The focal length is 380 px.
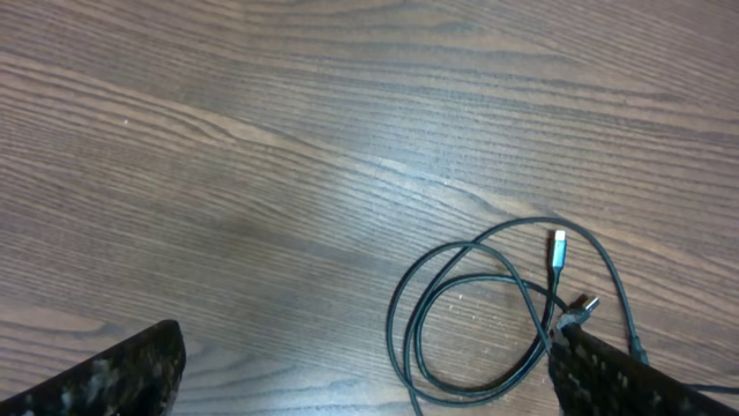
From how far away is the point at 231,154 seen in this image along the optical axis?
0.268m

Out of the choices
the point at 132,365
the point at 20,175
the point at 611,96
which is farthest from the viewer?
the point at 611,96

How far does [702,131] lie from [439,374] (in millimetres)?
297

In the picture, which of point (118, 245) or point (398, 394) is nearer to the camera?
point (118, 245)

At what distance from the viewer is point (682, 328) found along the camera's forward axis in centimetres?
31.2

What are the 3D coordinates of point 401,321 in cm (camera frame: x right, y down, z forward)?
(2.3, 8.6, 28.4)

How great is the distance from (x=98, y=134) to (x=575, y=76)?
358 millimetres

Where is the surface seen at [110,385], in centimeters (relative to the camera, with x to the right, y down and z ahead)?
(-4.9, 3.3, 6.9)

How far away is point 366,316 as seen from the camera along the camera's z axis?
281mm

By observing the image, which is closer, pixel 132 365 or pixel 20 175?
pixel 132 365

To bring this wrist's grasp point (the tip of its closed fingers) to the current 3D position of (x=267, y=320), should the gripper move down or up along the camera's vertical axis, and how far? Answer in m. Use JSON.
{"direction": "down", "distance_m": 0.048}

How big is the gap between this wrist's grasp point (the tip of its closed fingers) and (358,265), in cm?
18.5

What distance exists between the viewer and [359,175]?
0.914 feet

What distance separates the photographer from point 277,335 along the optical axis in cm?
27.4

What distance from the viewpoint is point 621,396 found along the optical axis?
0.227ft

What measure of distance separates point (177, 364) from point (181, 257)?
7.60 inches

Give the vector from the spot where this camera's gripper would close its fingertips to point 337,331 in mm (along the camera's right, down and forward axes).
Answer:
(-24, 57, 184)

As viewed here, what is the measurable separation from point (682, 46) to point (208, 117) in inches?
15.05

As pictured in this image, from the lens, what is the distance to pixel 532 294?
0.297 metres

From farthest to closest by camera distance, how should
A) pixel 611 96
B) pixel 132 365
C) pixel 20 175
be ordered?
pixel 611 96 > pixel 20 175 > pixel 132 365

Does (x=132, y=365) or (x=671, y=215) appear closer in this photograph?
(x=132, y=365)

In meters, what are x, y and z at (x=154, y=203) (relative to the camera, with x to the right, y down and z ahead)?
(-0.153, -0.003, 0.263)

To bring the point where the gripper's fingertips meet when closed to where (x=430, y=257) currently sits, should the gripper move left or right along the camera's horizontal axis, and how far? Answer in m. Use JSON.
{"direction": "right", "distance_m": 0.046}

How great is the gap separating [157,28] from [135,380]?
26.5 cm

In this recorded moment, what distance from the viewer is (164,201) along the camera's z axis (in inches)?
10.38

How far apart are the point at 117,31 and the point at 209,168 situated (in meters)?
0.113

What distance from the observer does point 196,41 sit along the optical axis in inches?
10.39
